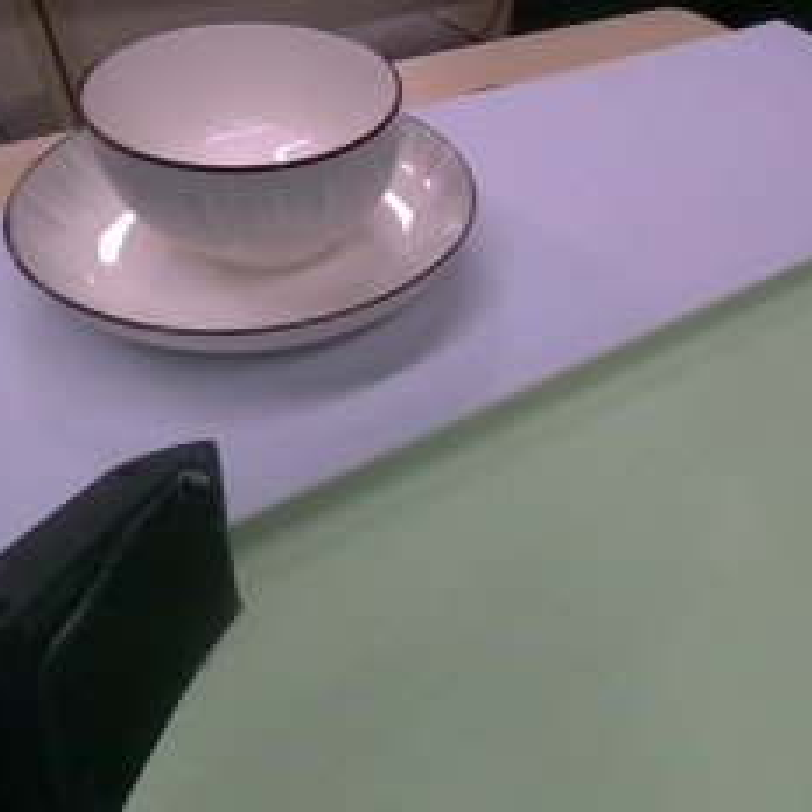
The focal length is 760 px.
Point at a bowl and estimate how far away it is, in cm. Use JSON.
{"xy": [239, 113], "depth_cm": 31.8}
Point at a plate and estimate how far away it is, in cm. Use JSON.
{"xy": [159, 292], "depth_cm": 29.2}
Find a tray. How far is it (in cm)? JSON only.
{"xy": [586, 635], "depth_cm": 21.2}
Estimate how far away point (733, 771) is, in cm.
19.1
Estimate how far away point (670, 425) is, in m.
0.270
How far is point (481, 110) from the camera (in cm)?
42.6
